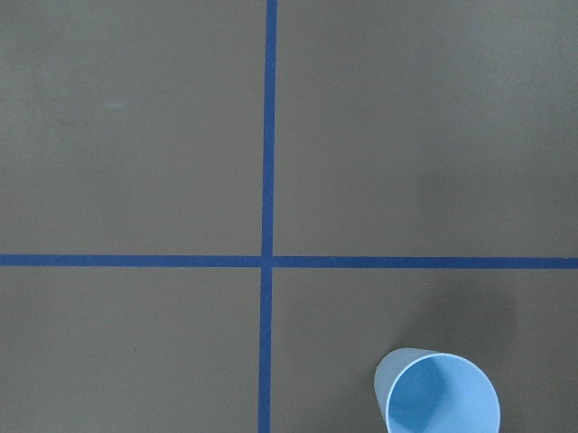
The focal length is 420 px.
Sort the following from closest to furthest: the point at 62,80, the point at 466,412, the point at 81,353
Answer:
the point at 466,412 → the point at 81,353 → the point at 62,80

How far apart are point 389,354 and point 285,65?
0.909 feet

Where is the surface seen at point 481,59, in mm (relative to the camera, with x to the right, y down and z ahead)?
(185, -153, 401)

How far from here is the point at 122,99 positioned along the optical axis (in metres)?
0.388

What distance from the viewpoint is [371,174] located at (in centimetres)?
38.3

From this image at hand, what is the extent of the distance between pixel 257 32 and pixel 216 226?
19.0 cm

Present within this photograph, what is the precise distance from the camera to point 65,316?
36.0 cm

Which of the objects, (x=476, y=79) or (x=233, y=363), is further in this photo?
(x=476, y=79)

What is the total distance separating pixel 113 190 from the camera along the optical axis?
0.376m

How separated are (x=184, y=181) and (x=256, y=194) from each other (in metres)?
0.066

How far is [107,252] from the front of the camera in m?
0.367

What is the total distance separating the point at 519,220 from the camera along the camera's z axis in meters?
0.380

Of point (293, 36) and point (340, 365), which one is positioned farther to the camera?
point (293, 36)

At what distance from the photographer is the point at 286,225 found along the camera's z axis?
375mm

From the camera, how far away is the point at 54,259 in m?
0.365

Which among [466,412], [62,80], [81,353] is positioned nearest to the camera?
[466,412]

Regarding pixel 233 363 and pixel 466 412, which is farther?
pixel 233 363

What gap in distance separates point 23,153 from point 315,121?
0.870ft

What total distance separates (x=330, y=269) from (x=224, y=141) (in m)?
0.151

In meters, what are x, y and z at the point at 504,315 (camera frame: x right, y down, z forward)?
(0.190, 0.086, 0.369)

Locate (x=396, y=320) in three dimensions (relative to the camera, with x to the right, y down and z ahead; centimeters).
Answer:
(9.3, 9.0, 36.6)

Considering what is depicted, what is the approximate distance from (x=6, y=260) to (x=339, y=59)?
13.75 inches

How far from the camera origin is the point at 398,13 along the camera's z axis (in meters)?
0.406
